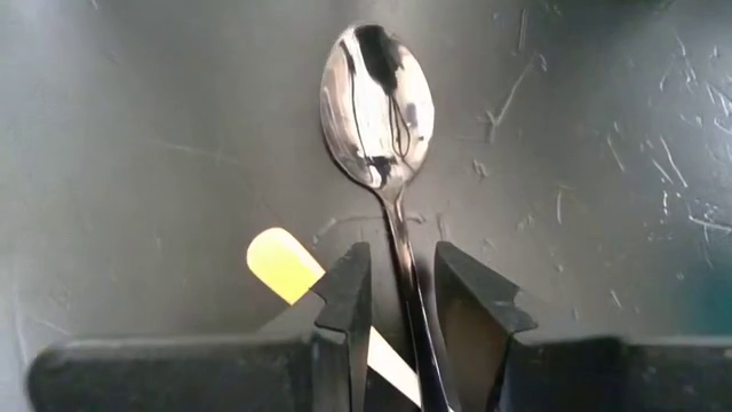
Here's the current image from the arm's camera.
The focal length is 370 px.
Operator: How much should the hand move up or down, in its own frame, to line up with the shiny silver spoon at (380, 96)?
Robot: Up by 0.046 m
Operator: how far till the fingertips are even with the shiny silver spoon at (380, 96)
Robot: 0.039 m
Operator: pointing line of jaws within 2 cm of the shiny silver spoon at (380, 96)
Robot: Nope
